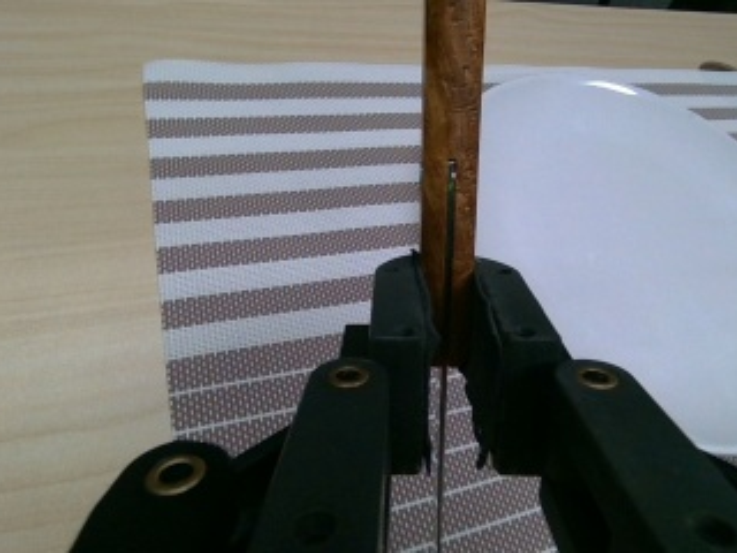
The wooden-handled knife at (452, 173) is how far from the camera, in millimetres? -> ~91 millimetres
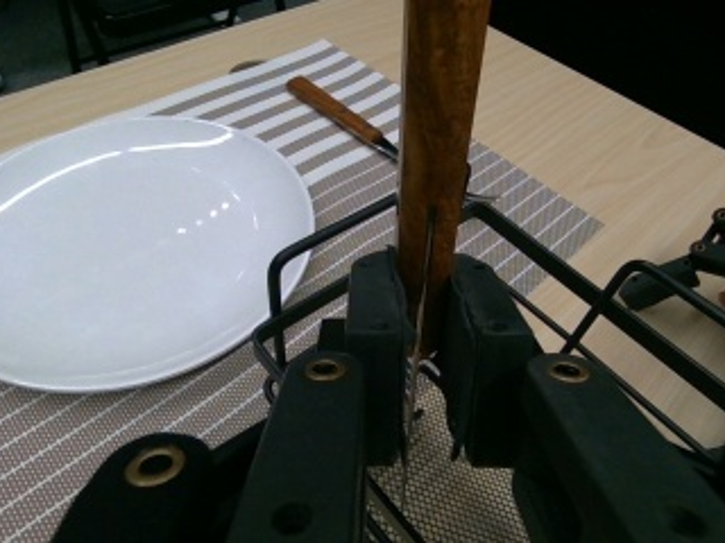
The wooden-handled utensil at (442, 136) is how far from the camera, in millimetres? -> ~77 millimetres
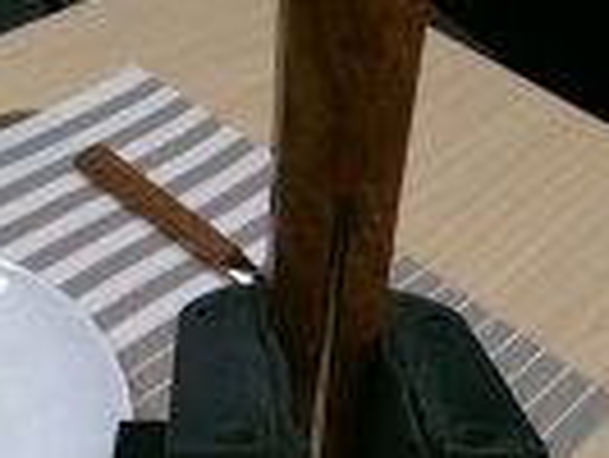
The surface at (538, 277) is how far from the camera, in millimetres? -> ~454 millimetres
